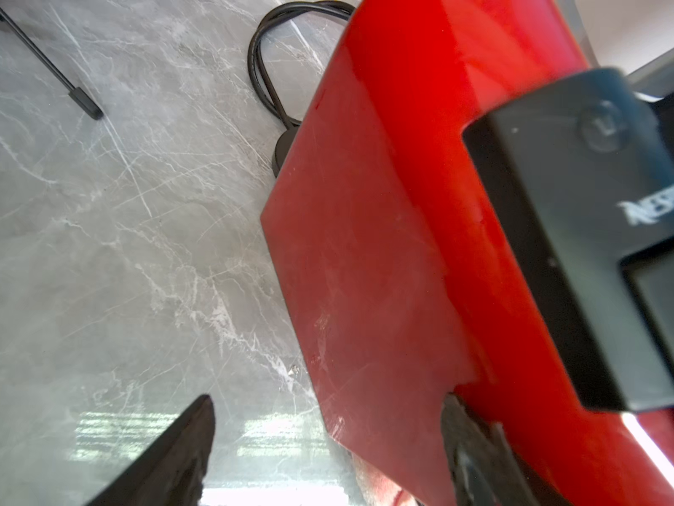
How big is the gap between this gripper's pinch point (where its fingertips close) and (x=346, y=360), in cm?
6.9

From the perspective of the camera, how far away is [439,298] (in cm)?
9.3

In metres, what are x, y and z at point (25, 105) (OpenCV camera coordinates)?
(-0.232, -0.103, 0.202)

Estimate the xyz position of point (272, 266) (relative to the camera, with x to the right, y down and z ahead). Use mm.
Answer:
(-55, 10, 235)

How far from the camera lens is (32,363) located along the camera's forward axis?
17.1cm

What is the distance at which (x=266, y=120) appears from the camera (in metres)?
0.27

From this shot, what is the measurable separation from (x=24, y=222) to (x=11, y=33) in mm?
147

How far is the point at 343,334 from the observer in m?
0.16

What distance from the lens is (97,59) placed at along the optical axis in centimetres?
22.7

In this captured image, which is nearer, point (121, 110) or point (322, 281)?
point (322, 281)

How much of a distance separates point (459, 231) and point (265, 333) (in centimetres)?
17.9

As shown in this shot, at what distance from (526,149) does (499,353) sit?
2.00 inches

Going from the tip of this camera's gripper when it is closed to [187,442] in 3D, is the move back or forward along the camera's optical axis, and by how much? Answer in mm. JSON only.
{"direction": "back", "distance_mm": 24}

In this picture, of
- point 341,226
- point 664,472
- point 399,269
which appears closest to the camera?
point 664,472

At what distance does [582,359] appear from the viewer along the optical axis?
0.214 feet

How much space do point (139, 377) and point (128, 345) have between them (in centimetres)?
2.1

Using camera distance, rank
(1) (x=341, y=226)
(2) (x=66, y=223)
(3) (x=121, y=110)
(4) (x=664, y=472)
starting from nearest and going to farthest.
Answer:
(4) (x=664, y=472) < (1) (x=341, y=226) < (2) (x=66, y=223) < (3) (x=121, y=110)

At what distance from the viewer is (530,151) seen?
0.229 feet

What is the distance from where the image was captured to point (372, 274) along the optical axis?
121mm

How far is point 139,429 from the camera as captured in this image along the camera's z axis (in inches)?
7.15

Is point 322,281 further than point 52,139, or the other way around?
point 52,139

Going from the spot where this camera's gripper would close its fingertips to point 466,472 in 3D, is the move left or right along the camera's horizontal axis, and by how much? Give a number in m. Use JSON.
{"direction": "right", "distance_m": 0.041}

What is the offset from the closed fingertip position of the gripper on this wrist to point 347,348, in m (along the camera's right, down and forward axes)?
(0.008, 0.001, 0.063)

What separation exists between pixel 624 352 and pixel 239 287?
21.2 centimetres

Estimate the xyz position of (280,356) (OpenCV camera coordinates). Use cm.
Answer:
(-4.4, 7.6, 22.1)

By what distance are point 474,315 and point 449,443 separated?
44mm
